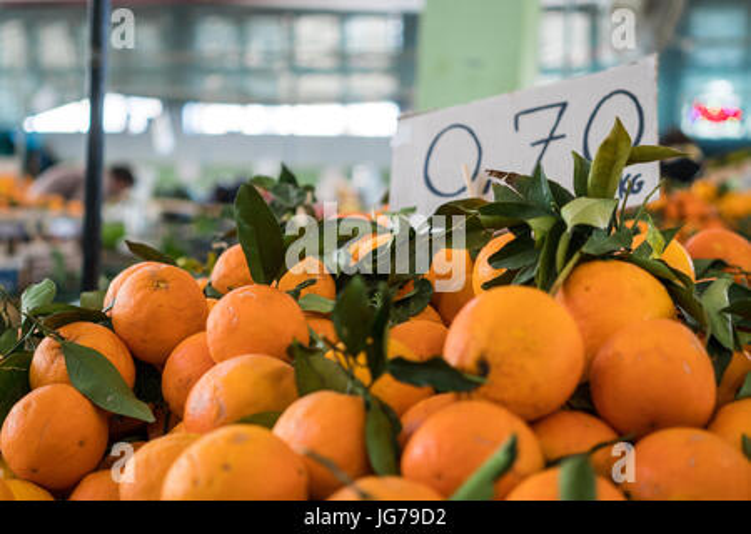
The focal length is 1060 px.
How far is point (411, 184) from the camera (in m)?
1.048
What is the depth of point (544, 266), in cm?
66.6
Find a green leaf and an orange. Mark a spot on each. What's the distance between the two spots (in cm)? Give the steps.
Green leaf: pixel (259, 236), depth ≈ 70.9 cm
Orange: pixel (237, 468), depth ≈ 55.1 cm
Offset across the image ≈ 12.5 cm
Depth offset = 70.9 - 55.1 = 15.8 cm
Total distance = sqrt(offset across the image^2 + depth offset^2) = sqrt(12.5^2 + 15.8^2) = 20.1 cm
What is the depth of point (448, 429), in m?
0.563
